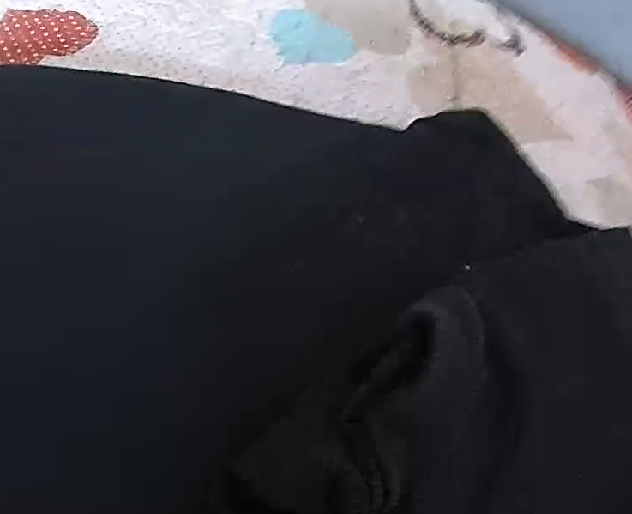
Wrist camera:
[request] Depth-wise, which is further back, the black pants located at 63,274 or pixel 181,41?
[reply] My answer is pixel 181,41.
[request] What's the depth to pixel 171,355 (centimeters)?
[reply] Maybe 13.5 centimeters.
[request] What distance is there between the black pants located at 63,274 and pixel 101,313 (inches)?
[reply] About 0.7 inches apart.
